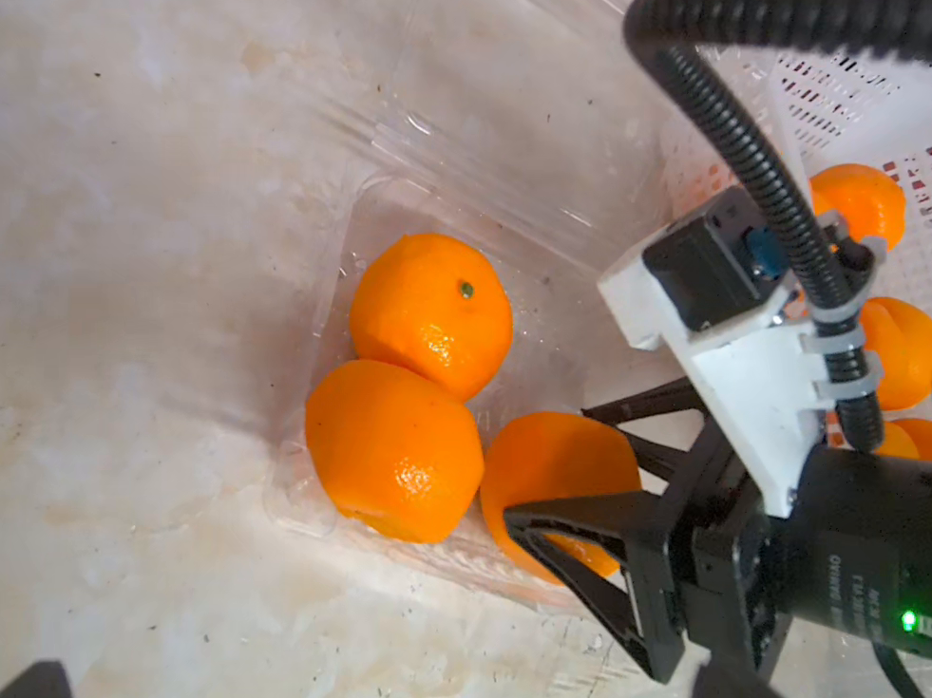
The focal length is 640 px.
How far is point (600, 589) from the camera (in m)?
0.25
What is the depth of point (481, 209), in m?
0.37
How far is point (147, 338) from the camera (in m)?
0.26
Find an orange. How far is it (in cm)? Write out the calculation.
Location: (430, 307)
Opposite edges: (363, 278), (510, 342)
Size in pixels = √((510 − 363)² + (342 − 278)²) = 160 px
Actual size ≈ 7.1 cm
Depth = focal length × actual size ÷ size in pixels = 640 × 7.1 ÷ 160 = 28.4 cm
